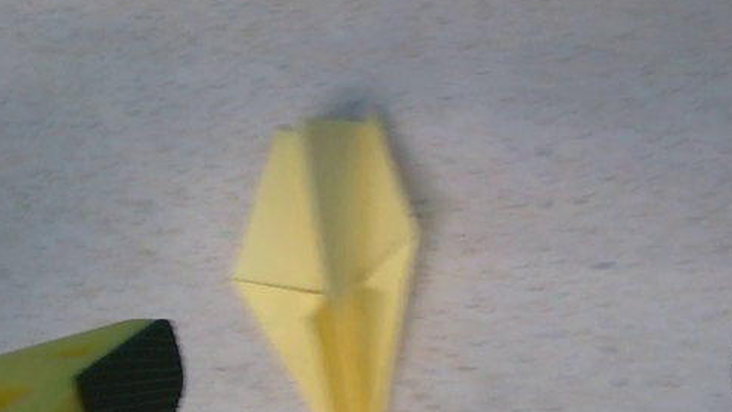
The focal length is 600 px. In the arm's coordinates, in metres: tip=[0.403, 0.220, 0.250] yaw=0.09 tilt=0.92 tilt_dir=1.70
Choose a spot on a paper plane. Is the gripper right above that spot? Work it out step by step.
Paper plane: at (336, 269)
Where the gripper would land: (482, 403)
Error right in the image ≈ -0.076 m
Error up in the image ≈ 0.066 m
Image right, in the arm's axes = (cos(yaw), sin(yaw)) = (cos(0.09), sin(0.09)) = (0.996, 0.090)
Image up, in the arm's axes = (-sin(yaw), cos(yaw)) = (-0.090, 0.996)
Move = error right × image right + error up × image up = -0.076 × (0.996, 0.090) + 0.066 × (-0.090, 0.996) = (-0.082, 0.059) m
New position = tip + move = (0.403, 0.220) + (-0.082, 0.059) = (0.321, 0.279) m
Length of the move = √((-0.082)² + 0.059²) = 0.101 m
Lined up (within 0.02 m)? 0.101 ≥ 0.02, so no
